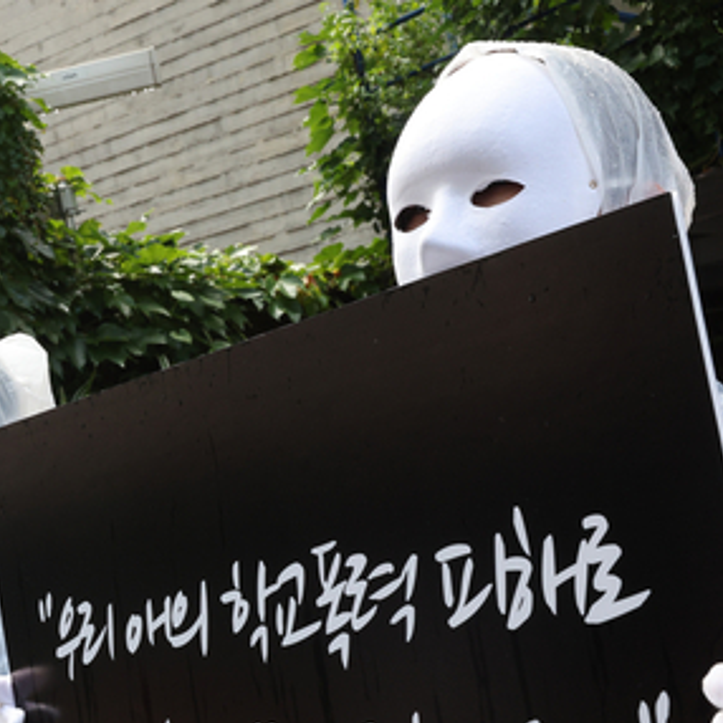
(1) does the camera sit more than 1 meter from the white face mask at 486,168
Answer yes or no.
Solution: yes
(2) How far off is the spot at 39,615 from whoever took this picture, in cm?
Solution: 174.9 centimeters
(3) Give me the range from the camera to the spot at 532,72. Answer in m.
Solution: 1.821 meters
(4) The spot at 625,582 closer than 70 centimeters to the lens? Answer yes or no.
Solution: no
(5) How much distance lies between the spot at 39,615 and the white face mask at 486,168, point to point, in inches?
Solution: 22.7 inches
